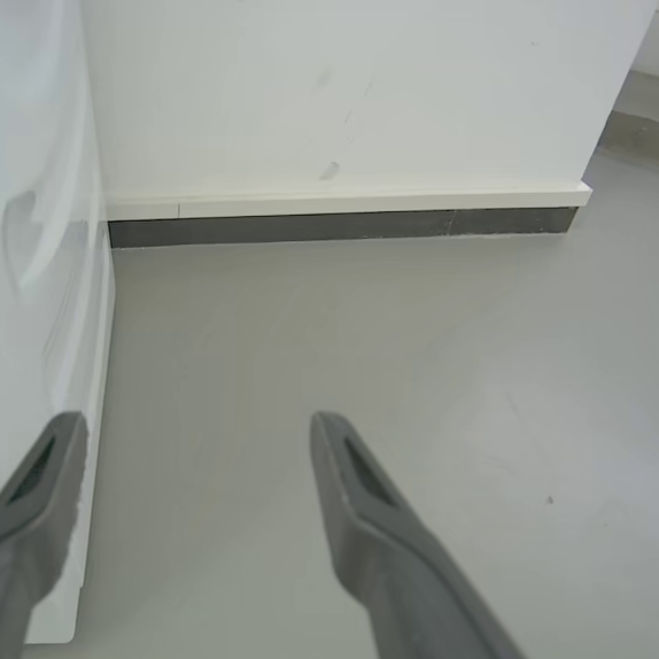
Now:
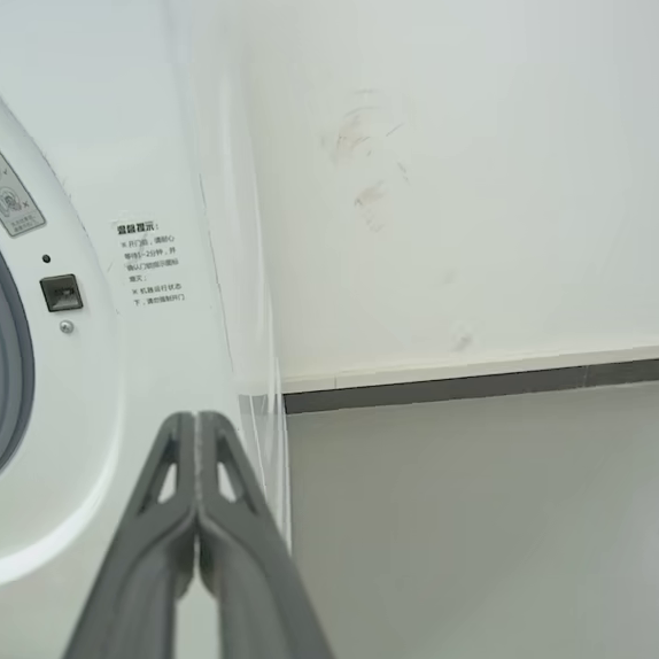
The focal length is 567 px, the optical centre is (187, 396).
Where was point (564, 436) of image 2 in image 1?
[422, 290]
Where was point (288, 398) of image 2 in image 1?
[116, 227]
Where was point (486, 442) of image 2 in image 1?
[339, 292]
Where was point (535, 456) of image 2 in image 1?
[390, 311]
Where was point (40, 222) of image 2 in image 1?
out of view
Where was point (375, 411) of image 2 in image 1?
[222, 249]
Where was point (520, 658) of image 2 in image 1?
hidden
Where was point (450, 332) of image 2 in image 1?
[316, 154]
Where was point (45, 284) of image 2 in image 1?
out of view
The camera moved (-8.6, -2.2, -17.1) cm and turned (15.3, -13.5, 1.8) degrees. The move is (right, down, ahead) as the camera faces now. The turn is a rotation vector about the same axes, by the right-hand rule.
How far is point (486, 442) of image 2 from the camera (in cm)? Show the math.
In image 1: (339, 292)
Lens distortion: small
Without the rotation = (339, 292) rotated by (-15.3, 13.5, -1.8) degrees = (491, 435)
Shift in y = 435 - 442 = -7 px, too small to triangulate
Depth by eye ~ 87.2 cm
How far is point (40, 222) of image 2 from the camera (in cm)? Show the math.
In image 1: out of view, so can't triangulate
Depth by eye ~ 33.0 cm
